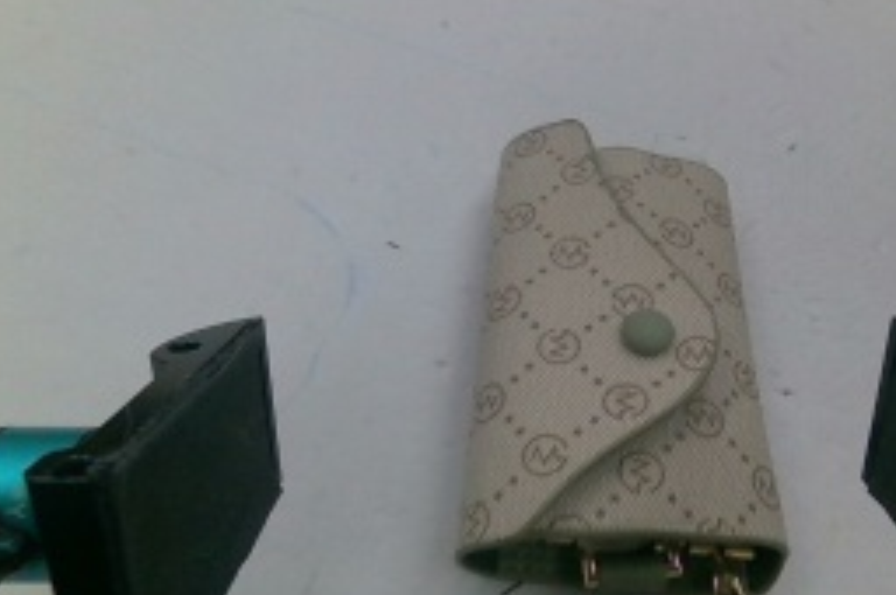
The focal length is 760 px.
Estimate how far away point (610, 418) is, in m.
0.140
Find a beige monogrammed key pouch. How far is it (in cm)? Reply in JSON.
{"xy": [621, 502], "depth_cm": 13.6}
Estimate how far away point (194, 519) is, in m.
0.080
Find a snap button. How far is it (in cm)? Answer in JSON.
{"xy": [645, 330], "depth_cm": 15.1}
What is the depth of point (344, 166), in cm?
21.1
